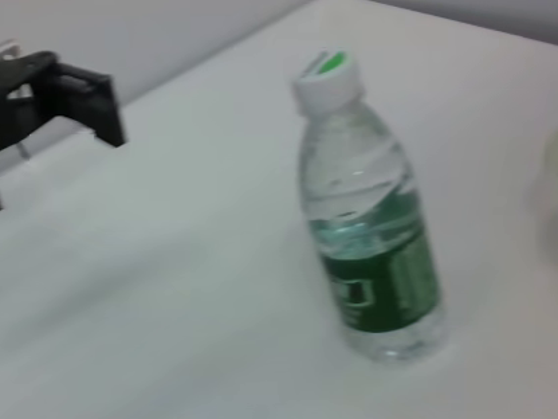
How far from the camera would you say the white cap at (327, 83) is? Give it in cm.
around 37.7 centimetres
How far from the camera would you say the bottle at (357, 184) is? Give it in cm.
around 39.9 centimetres
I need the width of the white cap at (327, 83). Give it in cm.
around 3.0 centimetres
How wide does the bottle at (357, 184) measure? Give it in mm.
around 56 millimetres
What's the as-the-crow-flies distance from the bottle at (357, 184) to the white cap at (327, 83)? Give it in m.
around 0.052 metres
